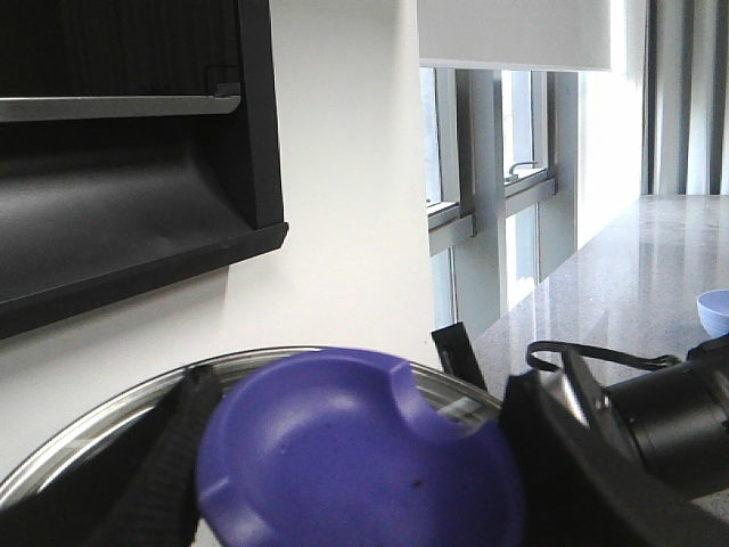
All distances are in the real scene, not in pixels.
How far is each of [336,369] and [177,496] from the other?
1.34 inches

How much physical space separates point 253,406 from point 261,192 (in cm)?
38.5

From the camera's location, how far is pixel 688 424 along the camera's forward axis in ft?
0.817

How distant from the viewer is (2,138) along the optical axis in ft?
1.164

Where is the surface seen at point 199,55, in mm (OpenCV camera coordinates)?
(-128, -152, 438)

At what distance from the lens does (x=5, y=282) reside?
329mm

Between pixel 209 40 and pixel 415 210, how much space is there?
455mm

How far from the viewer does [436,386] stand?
281 mm

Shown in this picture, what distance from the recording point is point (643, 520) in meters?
0.066

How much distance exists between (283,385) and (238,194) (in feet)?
1.269

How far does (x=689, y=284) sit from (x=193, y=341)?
46.11 inches

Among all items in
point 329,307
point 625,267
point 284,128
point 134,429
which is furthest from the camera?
point 625,267

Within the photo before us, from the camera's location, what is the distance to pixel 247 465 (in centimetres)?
9.0

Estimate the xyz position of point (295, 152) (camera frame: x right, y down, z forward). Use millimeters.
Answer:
(-75, -106, 606)

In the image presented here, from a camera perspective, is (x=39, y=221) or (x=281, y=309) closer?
(x=39, y=221)

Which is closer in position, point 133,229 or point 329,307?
point 133,229

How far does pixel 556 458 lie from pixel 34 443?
42.7cm

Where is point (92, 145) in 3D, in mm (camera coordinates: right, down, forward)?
(-195, -75, 404)

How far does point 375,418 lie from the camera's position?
101 mm

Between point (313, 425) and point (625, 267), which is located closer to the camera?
point (313, 425)

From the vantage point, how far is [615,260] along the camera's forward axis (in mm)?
1523

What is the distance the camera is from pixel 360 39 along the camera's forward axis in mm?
688

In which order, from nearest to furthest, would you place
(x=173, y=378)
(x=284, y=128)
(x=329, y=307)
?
(x=173, y=378), (x=284, y=128), (x=329, y=307)
